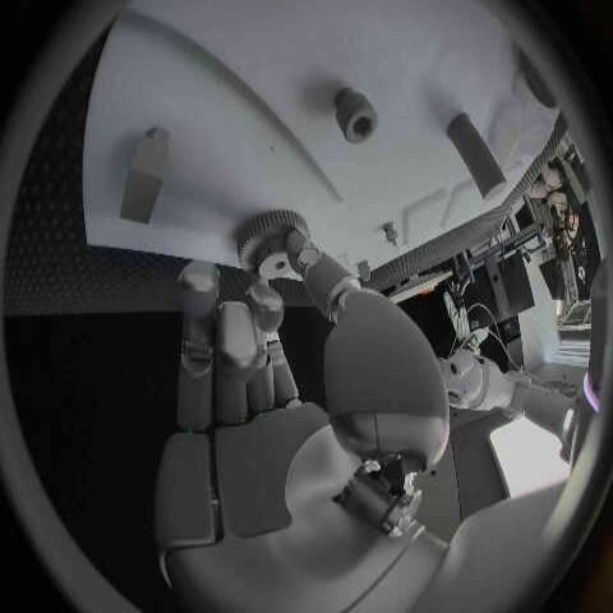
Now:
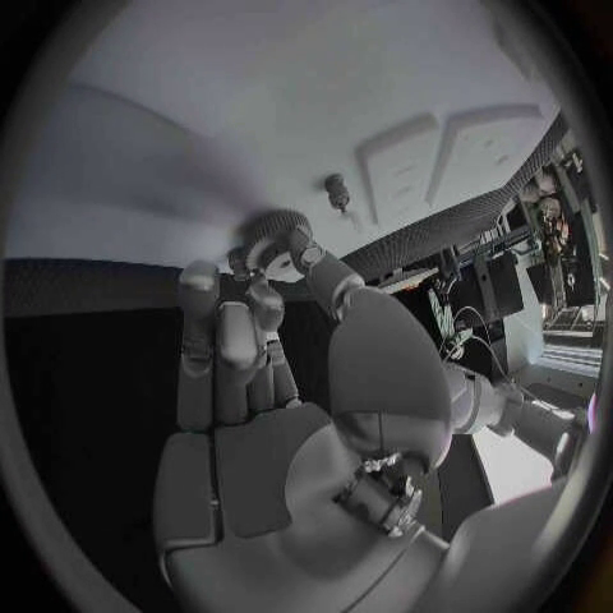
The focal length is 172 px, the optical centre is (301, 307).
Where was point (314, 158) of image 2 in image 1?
[382, 216]
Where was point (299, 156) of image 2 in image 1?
[375, 215]
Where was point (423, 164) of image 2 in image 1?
[438, 210]
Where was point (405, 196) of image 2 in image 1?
[426, 227]
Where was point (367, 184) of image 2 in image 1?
[404, 224]
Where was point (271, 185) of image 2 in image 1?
[356, 228]
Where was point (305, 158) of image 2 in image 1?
[378, 216]
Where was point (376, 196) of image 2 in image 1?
[409, 230]
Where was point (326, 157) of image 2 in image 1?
[387, 215]
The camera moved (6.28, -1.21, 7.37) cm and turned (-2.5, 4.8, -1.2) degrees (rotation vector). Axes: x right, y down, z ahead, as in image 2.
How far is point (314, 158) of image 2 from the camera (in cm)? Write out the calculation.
In image 1: (382, 216)
Lens distortion: too large to triangulate
Estimated depth ~ 8.4 cm
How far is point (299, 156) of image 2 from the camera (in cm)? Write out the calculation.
In image 1: (375, 215)
Lens distortion: too large to triangulate
Estimated depth ~ 8.0 cm
